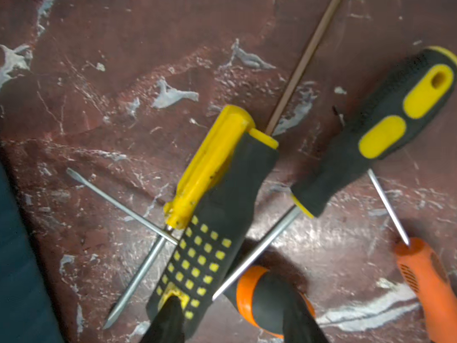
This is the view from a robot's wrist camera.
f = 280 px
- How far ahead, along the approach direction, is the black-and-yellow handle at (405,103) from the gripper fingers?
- 1.8 inches
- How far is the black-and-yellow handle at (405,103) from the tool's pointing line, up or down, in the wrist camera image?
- up 2.1 inches
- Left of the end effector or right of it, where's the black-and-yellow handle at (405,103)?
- right
